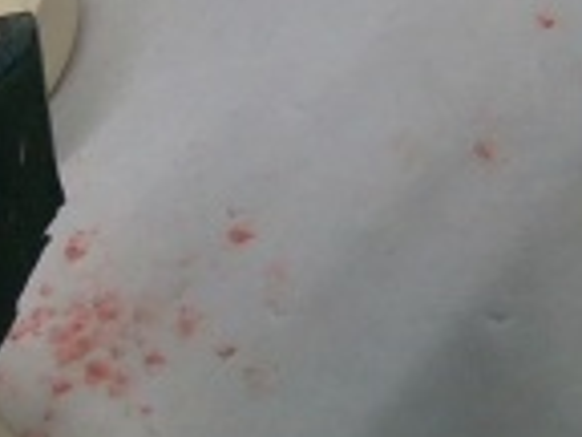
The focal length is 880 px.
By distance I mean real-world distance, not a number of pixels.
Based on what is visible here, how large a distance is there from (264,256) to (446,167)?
0.117 ft

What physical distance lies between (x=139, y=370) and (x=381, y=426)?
4.3 centimetres

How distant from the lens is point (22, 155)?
0.332ft

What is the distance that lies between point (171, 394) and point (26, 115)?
66 mm

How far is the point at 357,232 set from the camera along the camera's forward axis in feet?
0.51

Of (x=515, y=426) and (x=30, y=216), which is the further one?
(x=515, y=426)

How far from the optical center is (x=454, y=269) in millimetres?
147

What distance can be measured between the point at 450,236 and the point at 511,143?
0.02 m

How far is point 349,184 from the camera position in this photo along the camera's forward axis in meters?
0.16

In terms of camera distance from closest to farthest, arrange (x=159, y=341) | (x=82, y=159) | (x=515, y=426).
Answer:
(x=515, y=426) → (x=159, y=341) → (x=82, y=159)

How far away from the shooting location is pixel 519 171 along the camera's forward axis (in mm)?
150

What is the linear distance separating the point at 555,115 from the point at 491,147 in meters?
0.01

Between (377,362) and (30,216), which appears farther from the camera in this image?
(377,362)

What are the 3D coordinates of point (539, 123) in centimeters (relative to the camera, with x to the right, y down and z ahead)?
(4.4, -1.7, 15.3)

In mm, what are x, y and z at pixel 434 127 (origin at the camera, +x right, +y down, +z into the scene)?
(26, -17, 158)

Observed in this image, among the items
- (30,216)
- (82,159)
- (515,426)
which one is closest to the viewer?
(30,216)

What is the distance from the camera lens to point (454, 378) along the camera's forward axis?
0.14 m

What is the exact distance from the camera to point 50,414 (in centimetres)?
15.7

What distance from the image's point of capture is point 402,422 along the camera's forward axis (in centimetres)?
13.9

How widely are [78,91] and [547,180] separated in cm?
9.8

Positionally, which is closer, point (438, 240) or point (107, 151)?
point (438, 240)

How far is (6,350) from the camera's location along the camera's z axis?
6.47 inches

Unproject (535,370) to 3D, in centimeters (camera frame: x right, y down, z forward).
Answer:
(3.8, 2.3, 13.7)
